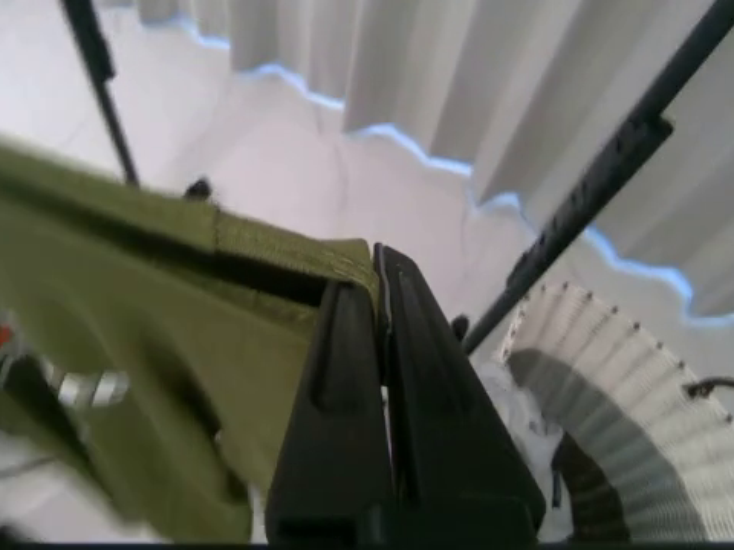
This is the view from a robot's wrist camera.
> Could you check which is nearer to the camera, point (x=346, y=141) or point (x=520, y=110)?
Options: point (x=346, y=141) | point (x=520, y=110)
point (x=520, y=110)
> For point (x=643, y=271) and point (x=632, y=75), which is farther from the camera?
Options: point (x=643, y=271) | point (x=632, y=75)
point (x=643, y=271)
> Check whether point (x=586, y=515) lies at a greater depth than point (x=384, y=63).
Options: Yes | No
No
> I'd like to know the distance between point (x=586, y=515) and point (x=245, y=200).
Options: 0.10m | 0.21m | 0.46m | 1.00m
1.00m
